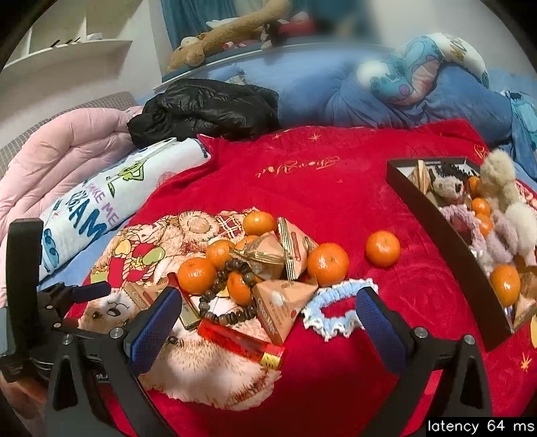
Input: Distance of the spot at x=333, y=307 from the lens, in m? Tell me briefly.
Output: About 0.167 meters.
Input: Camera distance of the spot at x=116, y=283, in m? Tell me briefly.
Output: I'd estimate 0.222 meters.
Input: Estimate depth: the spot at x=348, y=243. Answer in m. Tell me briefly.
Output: About 0.224 meters.
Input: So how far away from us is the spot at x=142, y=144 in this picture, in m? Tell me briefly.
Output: The camera is 0.832 meters from the spot at x=142, y=144.
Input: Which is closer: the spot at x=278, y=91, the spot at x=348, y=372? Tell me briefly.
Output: The closer one is the spot at x=348, y=372.
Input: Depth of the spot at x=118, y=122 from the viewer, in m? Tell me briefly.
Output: The depth is 0.791 meters.
